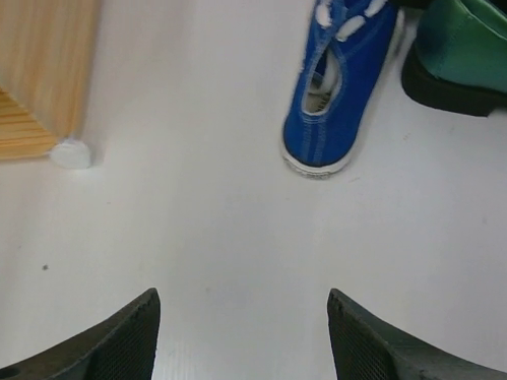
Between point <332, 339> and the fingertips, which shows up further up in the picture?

The fingertips

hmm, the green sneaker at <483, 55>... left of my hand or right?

Right

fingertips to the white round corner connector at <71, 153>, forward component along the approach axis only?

Around 22.6 cm

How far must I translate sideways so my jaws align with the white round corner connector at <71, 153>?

Left by 16.2 cm

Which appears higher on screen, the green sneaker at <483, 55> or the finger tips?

The green sneaker at <483, 55>

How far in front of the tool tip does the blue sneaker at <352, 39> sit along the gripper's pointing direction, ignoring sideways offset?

Around 26.8 cm

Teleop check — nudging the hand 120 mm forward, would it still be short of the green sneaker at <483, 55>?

Yes

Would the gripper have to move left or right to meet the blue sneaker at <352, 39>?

Right

